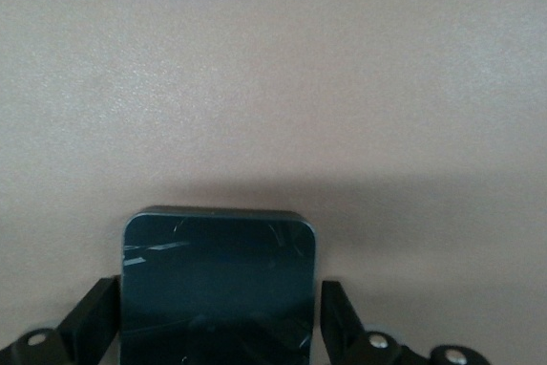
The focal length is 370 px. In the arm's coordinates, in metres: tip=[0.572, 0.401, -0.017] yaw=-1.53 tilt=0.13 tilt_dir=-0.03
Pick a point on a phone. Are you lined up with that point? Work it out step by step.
Phone: at (219, 295)
Going straight down, the gripper lands at: (223, 291)
Gap right in the image: about 0.000 m
Gap up in the image: about 0.006 m
Image right, in the arm's axes = (cos(yaw), sin(yaw)) = (cos(-1.53), sin(-1.53)) = (0.041, -0.999)
Image up, in the arm's axes = (-sin(yaw), cos(yaw)) = (0.999, 0.041)
Move = gap right * image right + gap up * image up = 0.000 * (0.041, -0.999) + 0.006 * (0.999, 0.041) = (0.006, 0.000) m
Target = tip + move = (0.572, 0.401) + (0.006, 0.000) = (0.578, 0.401) m
Length of the move = sqrt(0.006^2 + 0.000^2) = 0.006 m
Lined up (within 0.02 m)? 0.006 < 0.02, so yes
